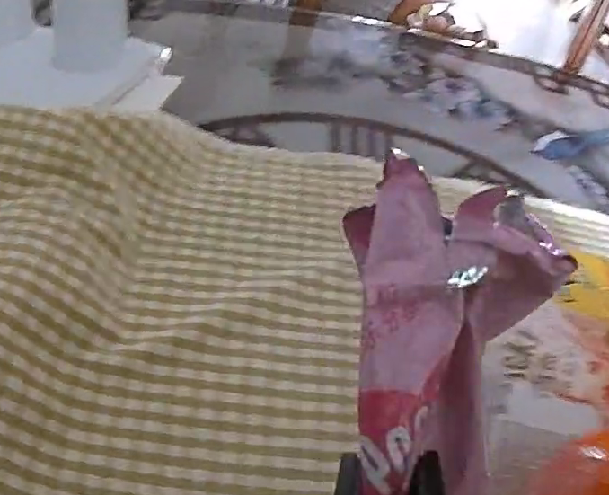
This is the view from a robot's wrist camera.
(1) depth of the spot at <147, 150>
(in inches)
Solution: It's 13.2 inches away.
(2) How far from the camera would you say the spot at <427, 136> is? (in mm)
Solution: It's about 449 millimetres away.
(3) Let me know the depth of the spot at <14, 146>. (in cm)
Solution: Its depth is about 28.7 centimetres.
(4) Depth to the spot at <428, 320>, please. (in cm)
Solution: Roughly 9.8 centimetres.
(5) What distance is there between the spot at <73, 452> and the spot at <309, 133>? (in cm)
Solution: approx 28.8 centimetres
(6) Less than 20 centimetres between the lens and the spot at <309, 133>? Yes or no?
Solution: No
